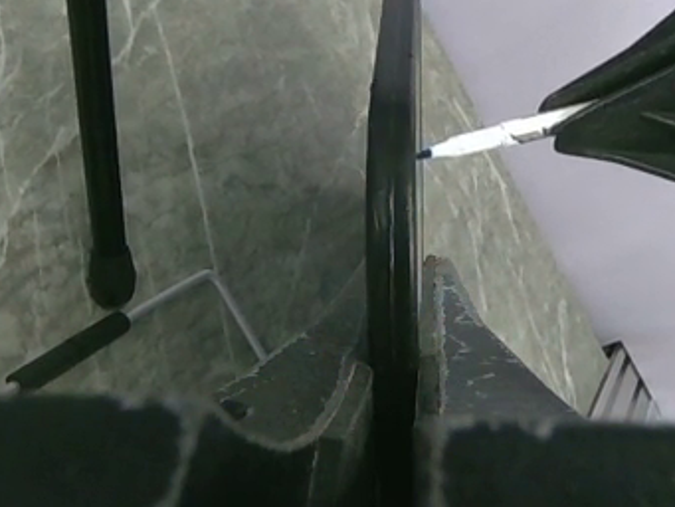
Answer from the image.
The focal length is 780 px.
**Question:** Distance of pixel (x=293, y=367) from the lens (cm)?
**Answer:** 9.3 cm.

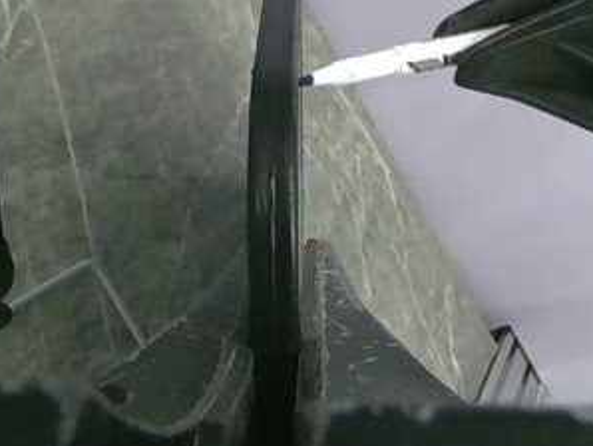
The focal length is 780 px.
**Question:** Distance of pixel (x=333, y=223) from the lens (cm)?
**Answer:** 62.5 cm.

